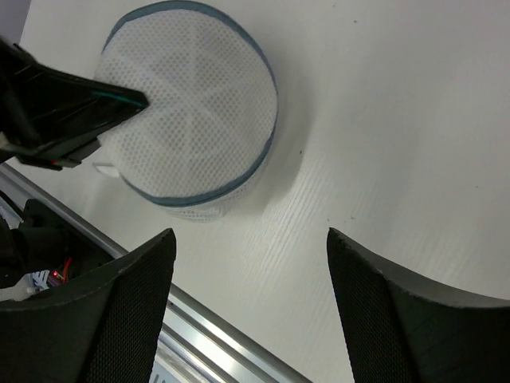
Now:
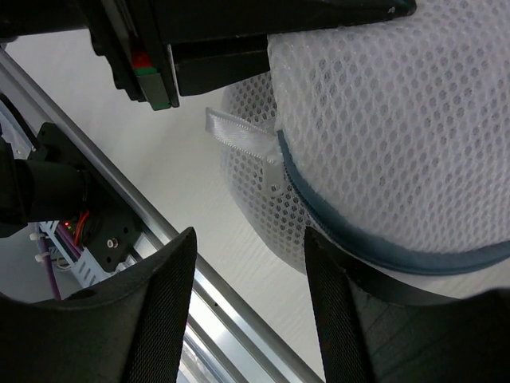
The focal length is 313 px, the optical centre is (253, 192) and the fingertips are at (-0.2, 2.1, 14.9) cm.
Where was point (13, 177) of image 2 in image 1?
[13, 240]
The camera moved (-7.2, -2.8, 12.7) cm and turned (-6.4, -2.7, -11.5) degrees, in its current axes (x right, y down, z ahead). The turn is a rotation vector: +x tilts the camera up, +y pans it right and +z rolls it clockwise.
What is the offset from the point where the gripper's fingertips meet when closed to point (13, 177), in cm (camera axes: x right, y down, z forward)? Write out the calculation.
Same point in image 1: (13, 240)
Lens distortion: small, but the point shifts too little to triangulate reliably
Depth by eye ≈ 25.9 cm
Right of the camera ≈ -20.2 cm
Down from the camera ≈ -1.2 cm
Offset = (right, down, depth) - fingertips = (-20.2, -1.2, 25.9) - (-0.2, 2.1, 14.9) = (-20.0, -3.3, 11.0) cm
Between the fingers? no
